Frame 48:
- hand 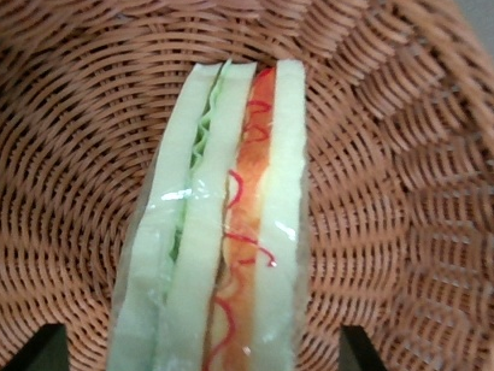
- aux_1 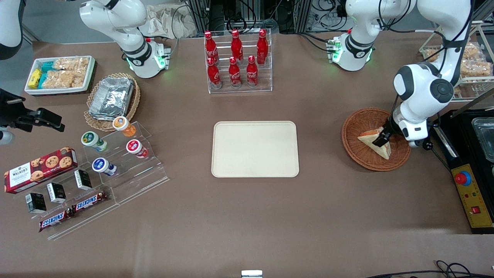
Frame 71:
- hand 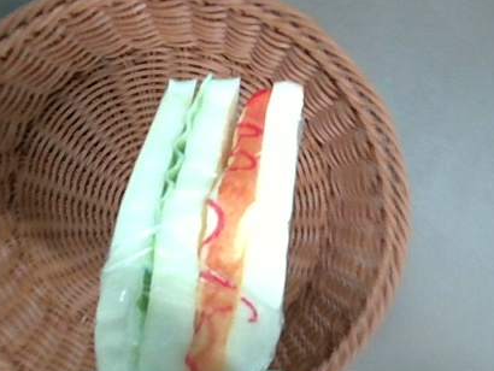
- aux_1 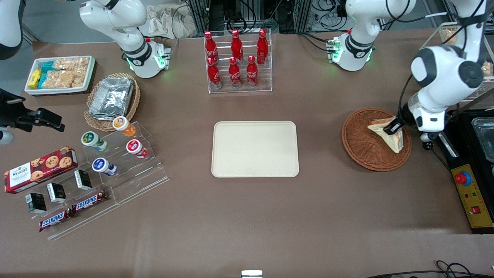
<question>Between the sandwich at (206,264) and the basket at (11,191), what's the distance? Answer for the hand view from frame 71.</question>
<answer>~23.5 cm.</answer>
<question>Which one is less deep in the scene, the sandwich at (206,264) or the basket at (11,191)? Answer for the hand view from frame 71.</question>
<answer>The sandwich.</answer>
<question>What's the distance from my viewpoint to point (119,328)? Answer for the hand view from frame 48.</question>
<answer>~12.8 cm.</answer>
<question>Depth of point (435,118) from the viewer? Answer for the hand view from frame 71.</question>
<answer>~33.1 cm.</answer>
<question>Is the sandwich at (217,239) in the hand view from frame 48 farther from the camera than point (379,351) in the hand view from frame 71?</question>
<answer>Nope.</answer>
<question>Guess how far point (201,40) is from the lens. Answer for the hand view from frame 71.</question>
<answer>~28.5 cm.</answer>
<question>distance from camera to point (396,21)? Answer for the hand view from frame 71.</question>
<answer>~31.5 cm.</answer>
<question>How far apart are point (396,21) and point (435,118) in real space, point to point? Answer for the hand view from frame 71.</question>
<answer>~7.3 cm.</answer>
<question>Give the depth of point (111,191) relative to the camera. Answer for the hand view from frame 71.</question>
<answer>~31.6 cm.</answer>
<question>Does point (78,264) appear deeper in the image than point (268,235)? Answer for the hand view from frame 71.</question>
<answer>Yep.</answer>
